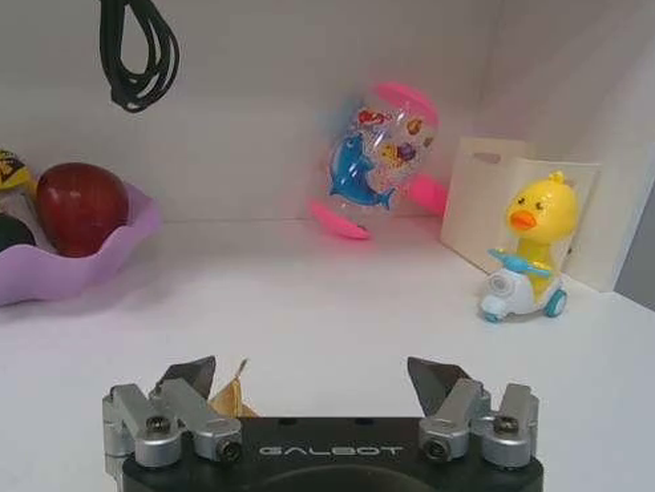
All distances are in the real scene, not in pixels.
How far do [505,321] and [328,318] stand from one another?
0.15 meters

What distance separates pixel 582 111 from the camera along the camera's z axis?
0.55m

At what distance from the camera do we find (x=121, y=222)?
1.437 feet

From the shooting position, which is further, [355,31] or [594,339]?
[355,31]

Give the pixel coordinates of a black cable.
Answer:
[133, 24]

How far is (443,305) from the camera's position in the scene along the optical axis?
18.25 inches

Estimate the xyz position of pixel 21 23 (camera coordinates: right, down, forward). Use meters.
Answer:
(-0.274, -0.200, 0.445)

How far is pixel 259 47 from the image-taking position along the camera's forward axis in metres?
0.54

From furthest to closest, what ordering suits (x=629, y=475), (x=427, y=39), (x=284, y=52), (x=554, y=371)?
(x=427, y=39)
(x=284, y=52)
(x=554, y=371)
(x=629, y=475)

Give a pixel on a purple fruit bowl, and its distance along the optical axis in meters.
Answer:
[15, 277], 0.334 meters

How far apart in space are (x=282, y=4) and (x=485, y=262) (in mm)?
338

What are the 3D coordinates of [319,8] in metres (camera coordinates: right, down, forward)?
(-0.009, -0.250, 0.551)

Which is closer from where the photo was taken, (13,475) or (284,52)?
(13,475)

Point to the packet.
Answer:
(230, 395)

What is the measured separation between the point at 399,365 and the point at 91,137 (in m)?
0.37

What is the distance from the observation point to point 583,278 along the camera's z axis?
0.55m

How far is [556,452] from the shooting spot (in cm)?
29.9

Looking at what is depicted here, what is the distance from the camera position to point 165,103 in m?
0.52

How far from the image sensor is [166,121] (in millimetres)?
530

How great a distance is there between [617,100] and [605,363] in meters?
0.26
